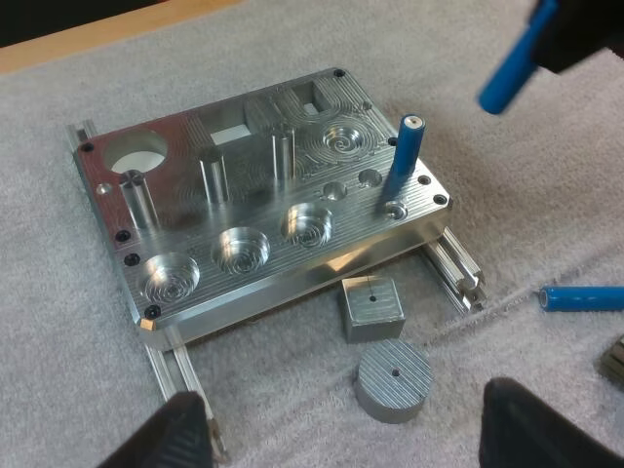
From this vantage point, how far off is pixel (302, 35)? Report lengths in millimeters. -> 659 mm
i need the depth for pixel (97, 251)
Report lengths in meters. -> 0.479 m
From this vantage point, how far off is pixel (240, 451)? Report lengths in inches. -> 15.4 in
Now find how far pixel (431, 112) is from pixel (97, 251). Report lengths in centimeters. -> 33.9 cm
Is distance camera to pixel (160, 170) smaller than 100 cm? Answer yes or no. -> yes
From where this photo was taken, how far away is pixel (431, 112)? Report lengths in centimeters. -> 59.2 cm
